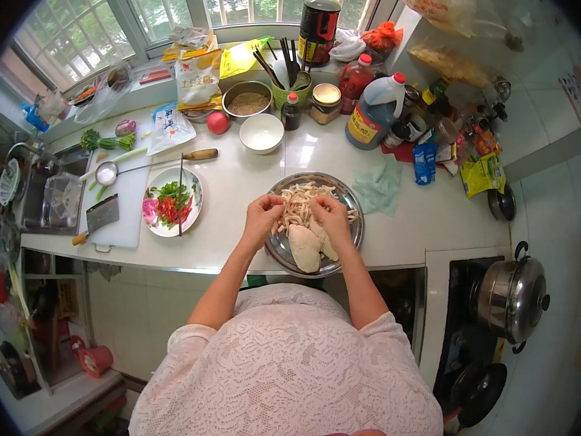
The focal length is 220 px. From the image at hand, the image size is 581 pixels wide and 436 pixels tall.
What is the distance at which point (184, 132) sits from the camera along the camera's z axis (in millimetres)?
611

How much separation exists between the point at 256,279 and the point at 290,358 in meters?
1.129

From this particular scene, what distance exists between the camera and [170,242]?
586mm

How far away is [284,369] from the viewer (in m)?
0.222

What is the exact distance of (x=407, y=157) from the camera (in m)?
0.664

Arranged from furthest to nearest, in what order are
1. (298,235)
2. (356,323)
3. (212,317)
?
(298,235), (356,323), (212,317)

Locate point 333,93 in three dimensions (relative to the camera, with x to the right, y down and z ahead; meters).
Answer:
(0.126, -0.375, 0.589)

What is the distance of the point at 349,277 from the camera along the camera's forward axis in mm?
421

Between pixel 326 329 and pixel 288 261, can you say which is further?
pixel 288 261

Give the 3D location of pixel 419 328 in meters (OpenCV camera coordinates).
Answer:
(0.431, 0.363, 0.587)

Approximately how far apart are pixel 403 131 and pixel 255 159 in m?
0.475

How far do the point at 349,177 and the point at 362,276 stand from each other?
0.340 m

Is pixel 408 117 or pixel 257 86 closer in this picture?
pixel 408 117

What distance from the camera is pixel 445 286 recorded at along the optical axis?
0.604 meters

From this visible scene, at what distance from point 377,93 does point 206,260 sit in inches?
24.46

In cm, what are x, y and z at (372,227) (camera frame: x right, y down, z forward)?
(24.3, 2.7, 63.0)

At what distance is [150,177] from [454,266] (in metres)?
1.080

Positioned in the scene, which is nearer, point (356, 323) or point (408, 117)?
point (356, 323)

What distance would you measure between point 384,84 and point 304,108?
0.974ft

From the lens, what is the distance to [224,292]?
0.378m

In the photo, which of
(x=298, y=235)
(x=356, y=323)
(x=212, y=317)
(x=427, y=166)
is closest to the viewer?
(x=212, y=317)

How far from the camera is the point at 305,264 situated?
0.559 metres

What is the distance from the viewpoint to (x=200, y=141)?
0.642 meters
